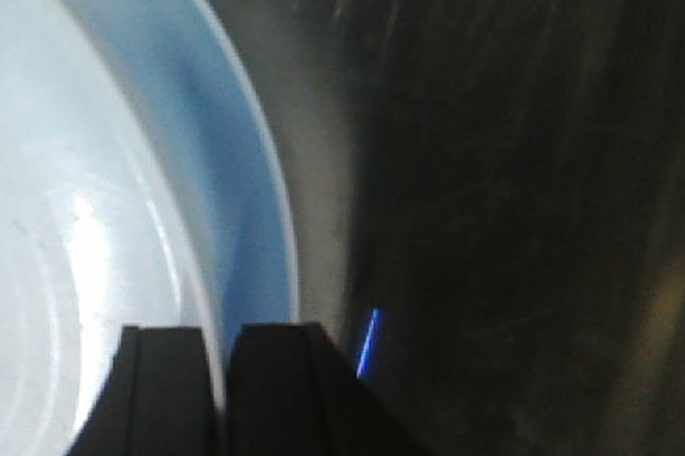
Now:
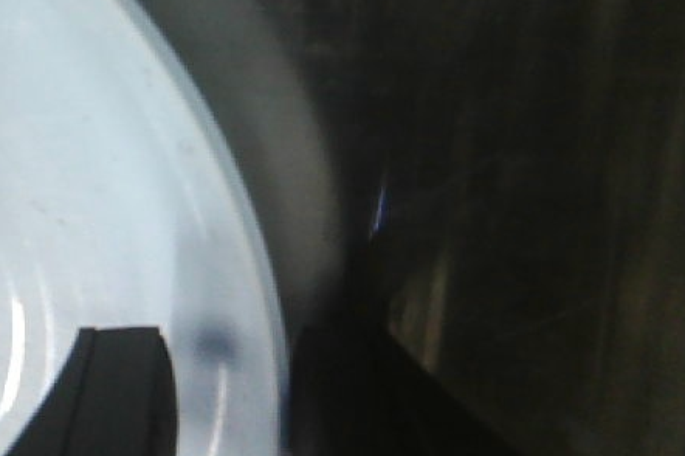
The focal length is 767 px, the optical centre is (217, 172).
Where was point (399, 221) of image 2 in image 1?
[398, 227]
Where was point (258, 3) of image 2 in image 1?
[305, 33]
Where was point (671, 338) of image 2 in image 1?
[609, 349]
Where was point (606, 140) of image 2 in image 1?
[575, 179]
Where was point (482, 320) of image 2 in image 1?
[457, 318]
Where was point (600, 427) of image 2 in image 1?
[543, 418]
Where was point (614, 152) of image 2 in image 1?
[580, 190]
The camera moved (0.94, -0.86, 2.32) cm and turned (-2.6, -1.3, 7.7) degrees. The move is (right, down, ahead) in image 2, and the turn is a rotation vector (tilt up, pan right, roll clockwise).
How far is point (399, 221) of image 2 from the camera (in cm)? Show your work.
In image 1: (398, 227)
Lens distortion: small
With the camera's turn undone = (398, 227) rotated by (2.6, 1.3, -7.7) degrees = (420, 166)
Shift in y = 166 − 221 = -55 px
Pixels from centre = 166 − 172 = -6 px
Depth = (focal length × move down − pixels from centre × move ahead) ÷ shift = (767 × (-0.86) − (-6) × 2.32) ÷ (-55) = (-659.62 − (-13.92)) ÷ (-55) = -645.7 ÷ (-55) = 11.7 cm
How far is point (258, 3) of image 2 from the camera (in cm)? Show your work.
In image 1: (305, 33)
Lens distortion: small
With the camera's turn undone = (305, 33) rotated by (2.6, 1.3, -7.7) degrees = (302, -15)
Shift in x = 302 − 258 = 44 px
Pixels from centre = 302 − 217 = 85 px
Depth = (focal length × move right − pixels from centre × move ahead) ÷ shift = (767 × 0.94 − 85 × 2.32) ÷ 44 = (720.98 − 197.2) ÷ 44 = 523.78 ÷ 44 = 11.9 cm
